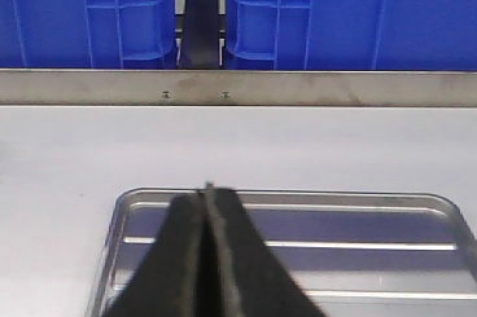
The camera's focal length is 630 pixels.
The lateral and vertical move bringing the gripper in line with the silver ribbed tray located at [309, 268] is 67 mm right and 177 mm down.
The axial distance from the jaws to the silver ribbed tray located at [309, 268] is 216 mm.
